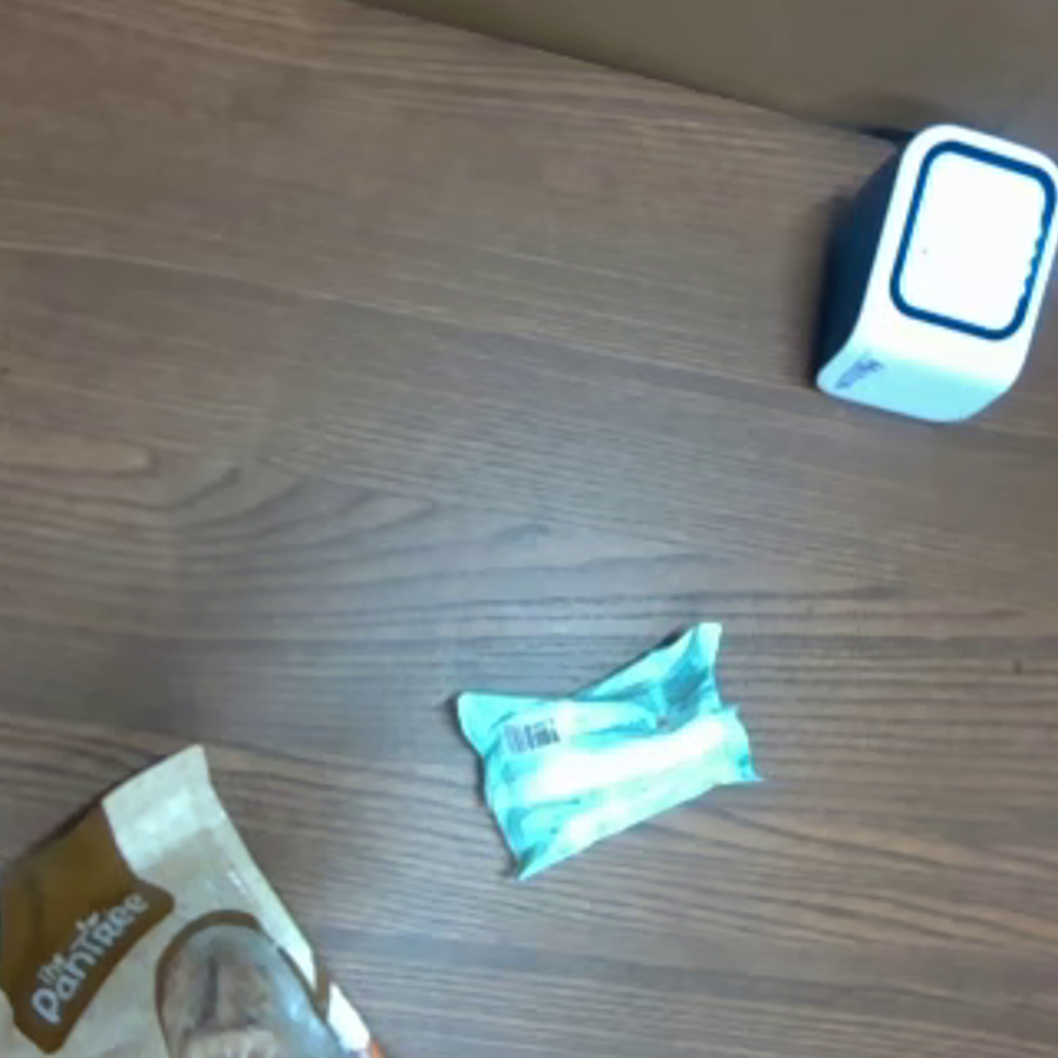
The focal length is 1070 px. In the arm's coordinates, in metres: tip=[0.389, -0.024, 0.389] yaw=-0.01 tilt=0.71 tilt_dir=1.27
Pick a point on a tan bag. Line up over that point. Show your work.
Tan bag: pixel (166, 997)
Where the gripper would land: (327, 778)
Error right in the picture ≈ -0.058 m
Error up in the picture ≈ -0.081 m
Picture right, in the arm's axes = (cos(yaw), sin(yaw)) = (cos(-0.01), sin(-0.01)) = (1.000, -0.010)
Picture up, in the arm's axes = (-sin(yaw), cos(yaw)) = (0.010, 1.000)
Move = error right × picture right + error up × picture up = -0.058 × (1.000, -0.010) + (-0.081) × (0.010, 1.000) = (-0.059, -0.080) m
Goal = tip + move = (0.389, -0.024) + (-0.059, -0.080) = (0.330, -0.104) m
Length of the move = √((-0.059)² + (-0.080)²) = 0.099 m
Lined up to begin with (within 0.02 m)? 0.099 ≥ 0.02, so no
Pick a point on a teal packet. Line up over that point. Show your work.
Teal packet: pixel (598, 756)
Where the gripper would land: (327, 778)
Error right in the picture ≈ 0.121 m
Error up in the picture ≈ 0.011 m
Picture right, in the arm's axes = (cos(yaw), sin(yaw)) = (cos(-0.01), sin(-0.01)) = (1.000, -0.010)
Picture up, in the arm's axes = (-sin(yaw), cos(yaw)) = (0.010, 1.000)
Move = error right × picture right + error up × picture up = 0.121 × (1.000, -0.010) + 0.011 × (0.010, 1.000) = (0.121, 0.010) m
Goal = tip + move = (0.389, -0.024) + (0.121, 0.010) = (0.510, -0.014) m
Length of the move = √(0.121² + 0.010²) = 0.121 m
Lined up to begin with (within 0.02 m)? 0.121 ≥ 0.02, so no
